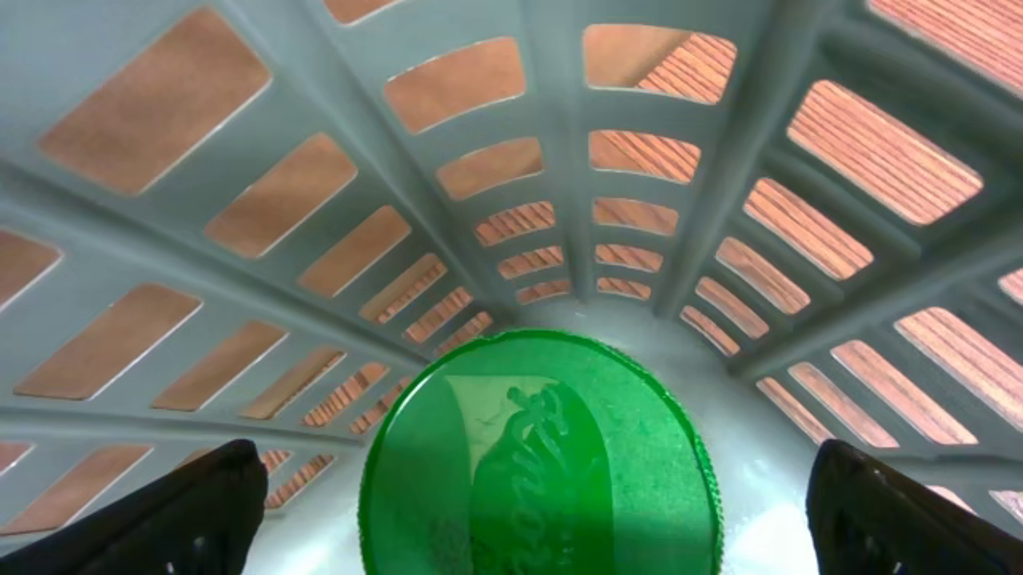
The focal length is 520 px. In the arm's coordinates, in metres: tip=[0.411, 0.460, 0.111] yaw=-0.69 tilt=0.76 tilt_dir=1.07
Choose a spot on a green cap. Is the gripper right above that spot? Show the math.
Green cap: at (537, 473)
Going straight down, the gripper lands at: (510, 471)
Offset right in the image ≈ 0.006 m
Offset up in the image ≈ -0.001 m
Image right, in the arm's axes = (cos(yaw), sin(yaw)) = (cos(-0.69), sin(-0.69)) = (0.771, -0.637)
Image up, in the arm's axes = (-sin(yaw), cos(yaw)) = (0.637, 0.771)
Move = offset right × image right + offset up × image up = 0.006 × (0.771, -0.637) + (-0.001) × (0.637, 0.771) = (0.004, -0.005) m
Target = tip + move = (0.411, 0.460) + (0.004, -0.005) = (0.415, 0.455) m
Length of the move = √(0.004² + (-0.005)²) = 0.006 m
Lined up (within 0.02 m)? 0.006 < 0.02, so yes
